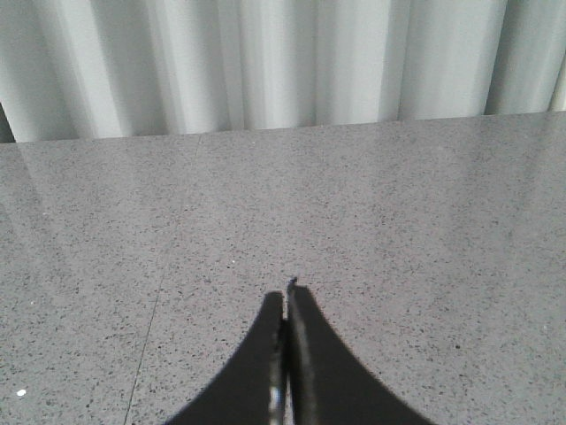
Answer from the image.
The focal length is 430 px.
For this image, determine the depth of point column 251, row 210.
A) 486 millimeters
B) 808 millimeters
A) 486 millimeters
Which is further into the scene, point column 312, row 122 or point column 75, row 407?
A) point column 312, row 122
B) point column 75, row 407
A) point column 312, row 122
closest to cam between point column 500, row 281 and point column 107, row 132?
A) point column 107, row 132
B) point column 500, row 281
B) point column 500, row 281
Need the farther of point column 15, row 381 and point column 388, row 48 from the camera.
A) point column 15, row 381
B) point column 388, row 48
B) point column 388, row 48
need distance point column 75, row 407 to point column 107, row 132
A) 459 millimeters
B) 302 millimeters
A) 459 millimeters
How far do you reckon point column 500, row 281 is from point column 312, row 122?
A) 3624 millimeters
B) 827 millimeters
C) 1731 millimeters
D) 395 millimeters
D) 395 millimeters
